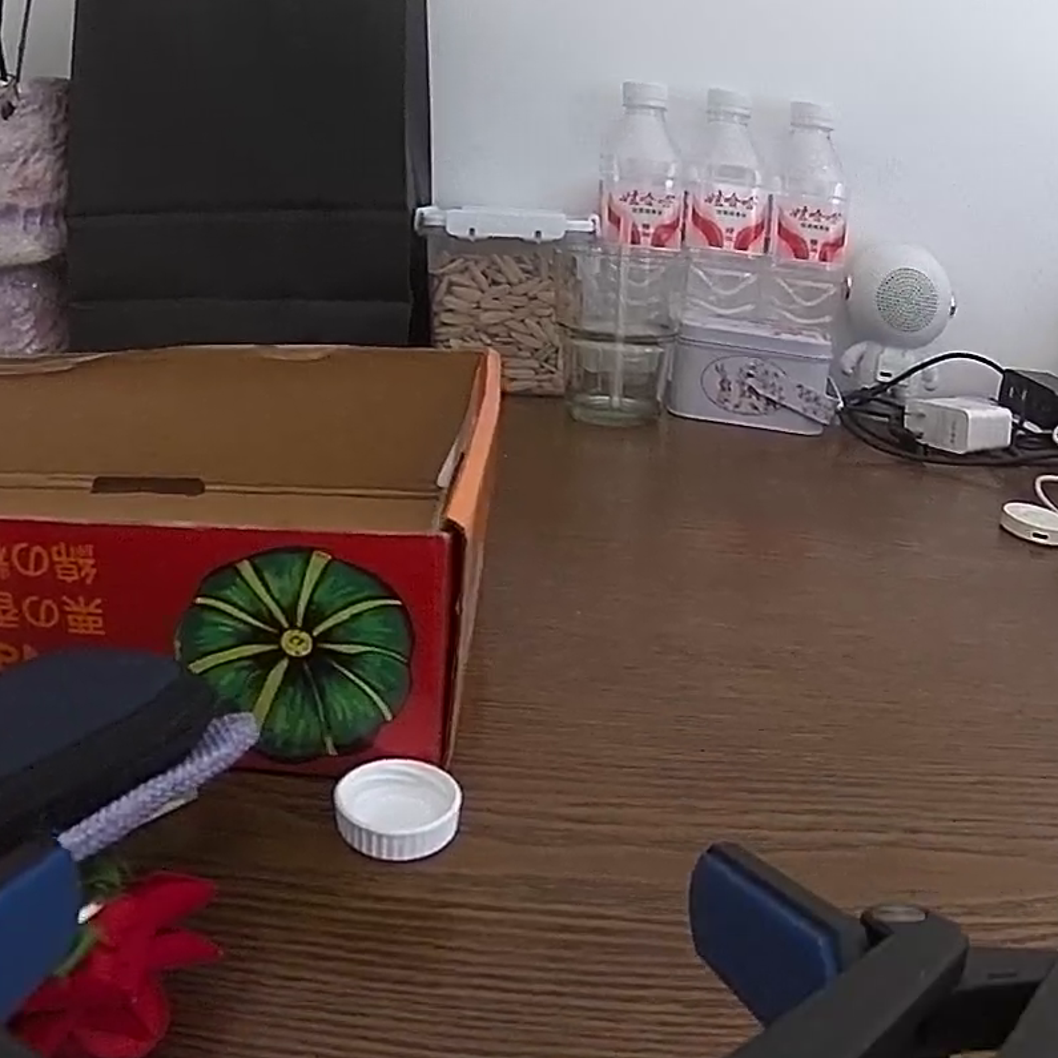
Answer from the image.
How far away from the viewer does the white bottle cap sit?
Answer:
23.2cm
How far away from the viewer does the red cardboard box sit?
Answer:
23.9cm
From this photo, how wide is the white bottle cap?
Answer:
3.0cm
